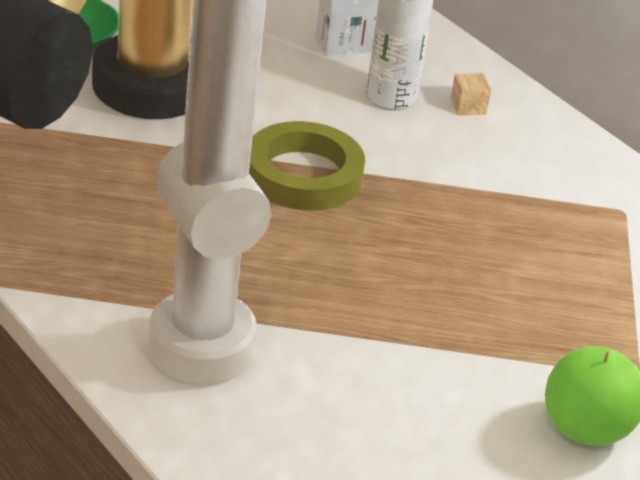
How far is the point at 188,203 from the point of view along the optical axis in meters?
1.20

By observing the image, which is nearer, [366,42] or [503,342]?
[503,342]

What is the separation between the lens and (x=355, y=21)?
1704 mm

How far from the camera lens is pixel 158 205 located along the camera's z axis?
4.864 feet

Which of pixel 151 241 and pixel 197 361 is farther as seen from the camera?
pixel 151 241

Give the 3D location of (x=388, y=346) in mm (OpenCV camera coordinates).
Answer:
(58, 89, 1361)

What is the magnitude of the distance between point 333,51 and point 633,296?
455 millimetres

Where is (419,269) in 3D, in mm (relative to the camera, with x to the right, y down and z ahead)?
(89, 26, 1447)

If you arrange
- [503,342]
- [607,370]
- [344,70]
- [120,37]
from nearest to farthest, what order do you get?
[607,370] < [503,342] < [120,37] < [344,70]

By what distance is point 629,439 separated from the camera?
130.1cm

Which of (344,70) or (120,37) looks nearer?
(120,37)

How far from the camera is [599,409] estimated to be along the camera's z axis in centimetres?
124.4

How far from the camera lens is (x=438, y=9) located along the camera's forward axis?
2.06 meters

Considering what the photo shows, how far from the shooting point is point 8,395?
228.0cm

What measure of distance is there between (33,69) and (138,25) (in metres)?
0.41

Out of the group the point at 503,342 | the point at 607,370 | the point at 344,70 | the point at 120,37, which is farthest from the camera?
the point at 344,70

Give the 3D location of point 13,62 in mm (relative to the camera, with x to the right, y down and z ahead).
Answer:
(-215, -125, 1137)

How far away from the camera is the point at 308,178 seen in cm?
149.8

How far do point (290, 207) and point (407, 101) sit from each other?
21.6 cm

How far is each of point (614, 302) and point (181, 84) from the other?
471 mm

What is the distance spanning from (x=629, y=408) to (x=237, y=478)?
30.6 centimetres

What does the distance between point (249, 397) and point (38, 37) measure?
1.111 ft

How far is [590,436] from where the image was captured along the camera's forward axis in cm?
125.7
